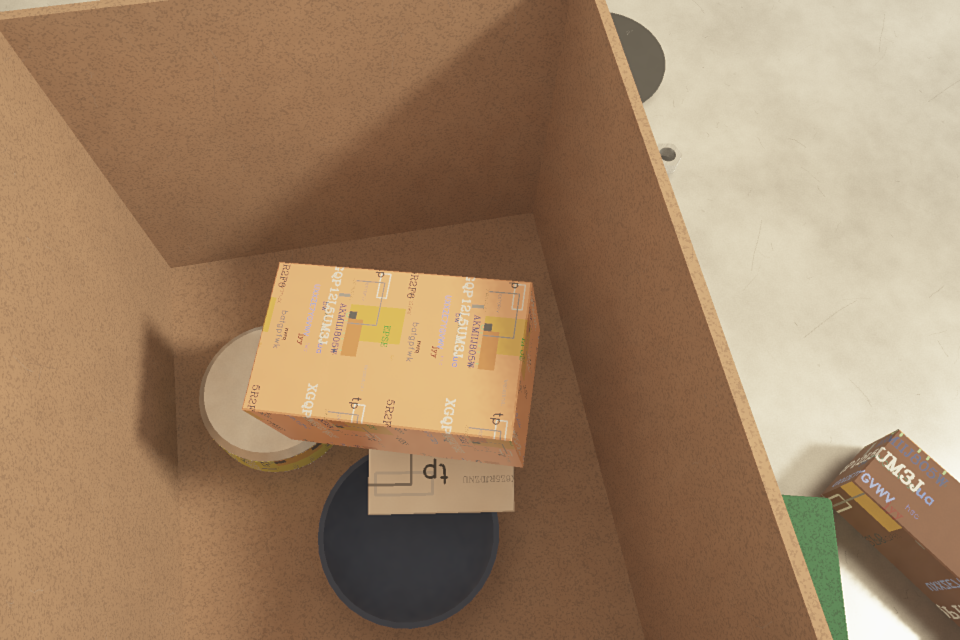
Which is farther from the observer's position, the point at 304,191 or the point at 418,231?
the point at 418,231

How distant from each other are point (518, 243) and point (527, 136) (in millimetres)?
91

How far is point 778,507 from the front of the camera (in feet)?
0.79

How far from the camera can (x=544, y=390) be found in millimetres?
485

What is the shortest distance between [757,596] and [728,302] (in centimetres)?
28.5

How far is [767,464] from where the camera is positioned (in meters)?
0.25

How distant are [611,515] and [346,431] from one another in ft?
0.61

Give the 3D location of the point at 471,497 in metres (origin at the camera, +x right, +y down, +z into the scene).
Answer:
(-0.004, 0.094, 0.400)

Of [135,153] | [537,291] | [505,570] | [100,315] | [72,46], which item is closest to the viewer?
[72,46]

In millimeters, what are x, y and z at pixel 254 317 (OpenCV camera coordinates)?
(-148, -2, 499)

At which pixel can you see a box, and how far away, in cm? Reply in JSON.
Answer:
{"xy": [398, 362], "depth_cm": 33.7}

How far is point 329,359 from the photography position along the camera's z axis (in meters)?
0.34

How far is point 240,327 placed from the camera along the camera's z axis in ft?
1.63

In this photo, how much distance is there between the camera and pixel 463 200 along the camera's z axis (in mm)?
507

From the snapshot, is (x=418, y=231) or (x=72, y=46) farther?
(x=418, y=231)

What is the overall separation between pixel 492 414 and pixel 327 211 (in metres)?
0.22

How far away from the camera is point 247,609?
1.398ft

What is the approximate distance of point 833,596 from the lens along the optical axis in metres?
0.41
